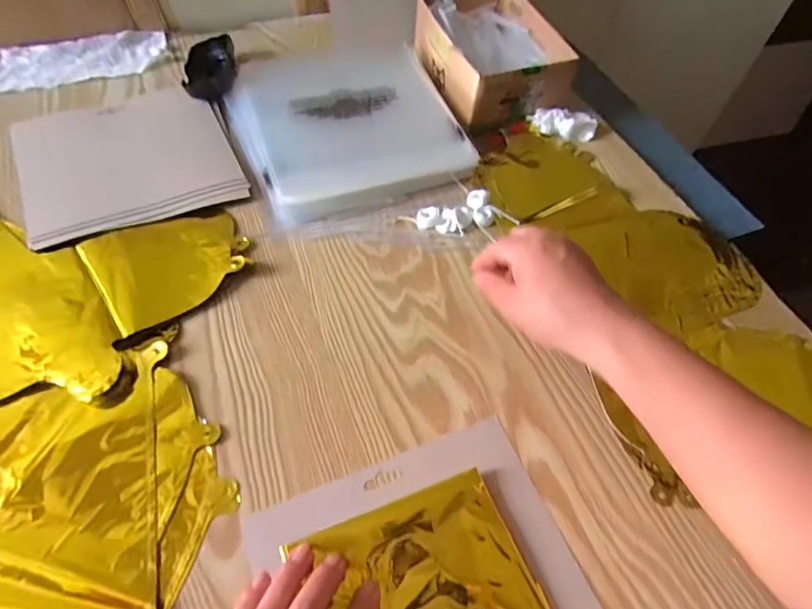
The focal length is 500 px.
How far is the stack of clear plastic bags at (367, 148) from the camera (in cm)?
55.2
